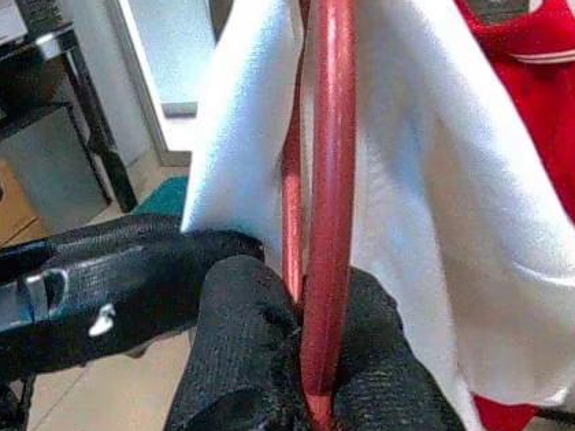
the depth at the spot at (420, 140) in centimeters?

12.7 cm

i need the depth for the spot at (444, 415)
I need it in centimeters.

6.0 cm

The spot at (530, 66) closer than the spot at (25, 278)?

No

